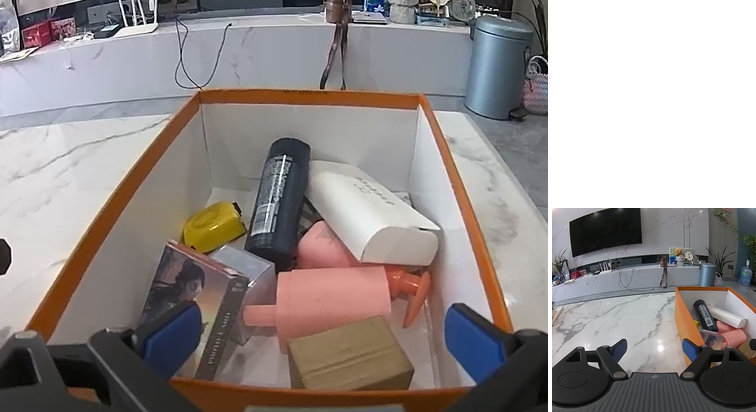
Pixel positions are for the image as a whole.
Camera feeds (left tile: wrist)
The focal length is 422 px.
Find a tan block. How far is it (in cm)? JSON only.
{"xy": [350, 361], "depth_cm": 20.7}
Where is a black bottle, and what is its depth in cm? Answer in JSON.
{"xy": [277, 202], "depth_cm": 32.2}
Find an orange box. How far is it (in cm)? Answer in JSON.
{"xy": [465, 216], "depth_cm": 22.7}
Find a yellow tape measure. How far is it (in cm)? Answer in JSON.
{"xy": [210, 225], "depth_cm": 33.9}
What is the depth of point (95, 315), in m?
0.20
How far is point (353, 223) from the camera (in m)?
0.29
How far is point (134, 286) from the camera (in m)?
0.26
